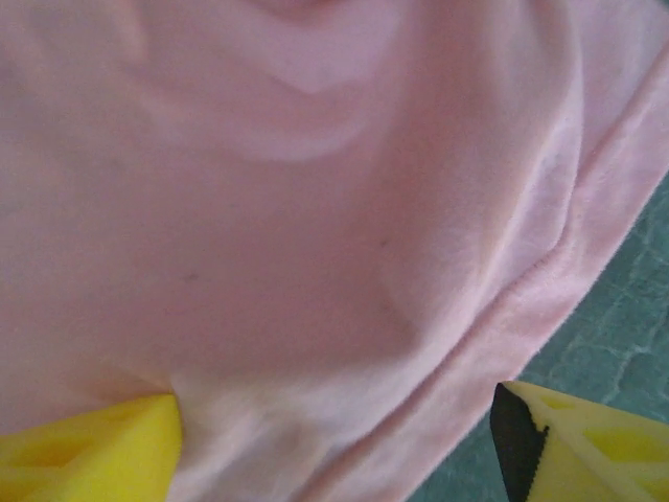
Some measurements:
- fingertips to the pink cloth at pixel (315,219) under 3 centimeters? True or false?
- False
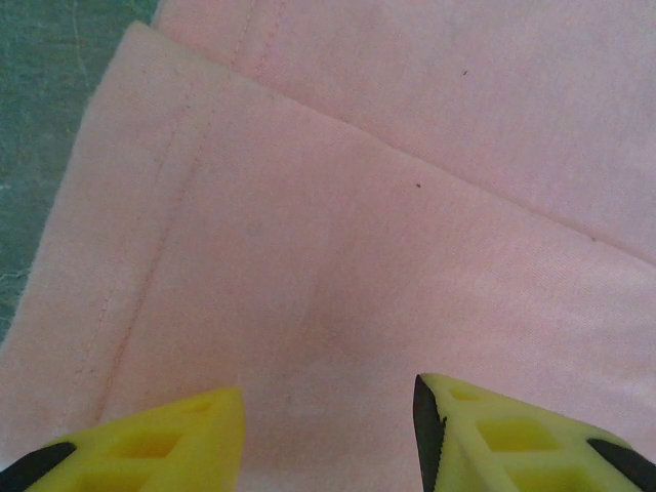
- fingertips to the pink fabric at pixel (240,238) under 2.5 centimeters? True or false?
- False
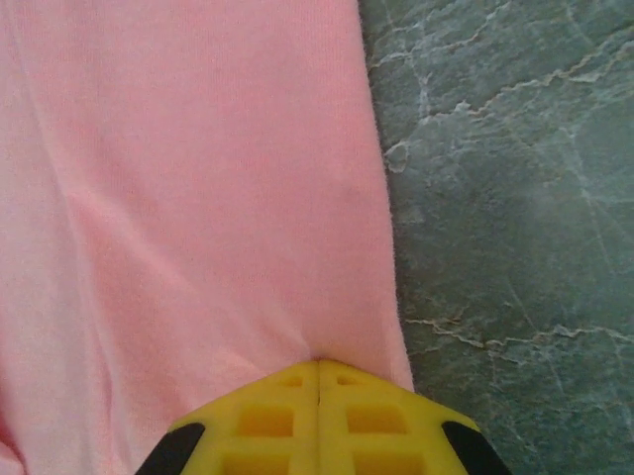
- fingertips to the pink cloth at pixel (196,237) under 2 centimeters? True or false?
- False
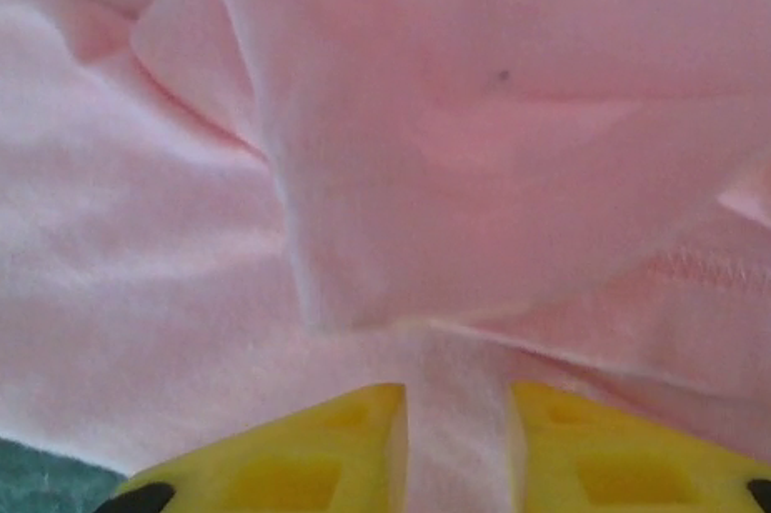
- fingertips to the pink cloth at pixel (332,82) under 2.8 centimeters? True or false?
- False
